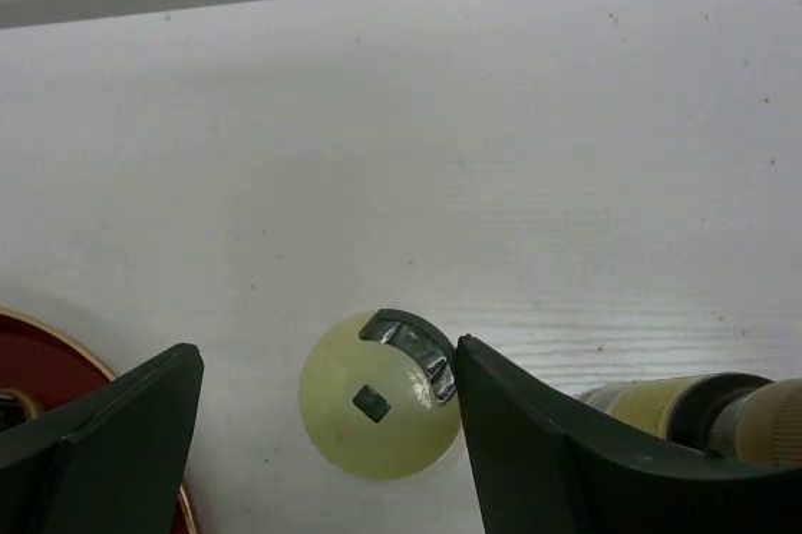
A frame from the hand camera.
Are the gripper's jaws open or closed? Open
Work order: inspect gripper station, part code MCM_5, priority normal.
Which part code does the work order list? MCM_5
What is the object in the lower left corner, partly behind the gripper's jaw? It is a dark red round item with a gold-coloured rim, possibly a lid or dish.
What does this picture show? A dark gripper's two jaws reach over a white surface with a round pale yellow-green object between them, a dark red round item at the left and a bottle-like item at the right.
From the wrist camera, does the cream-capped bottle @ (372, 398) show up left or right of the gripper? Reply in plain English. Confirmed: right.
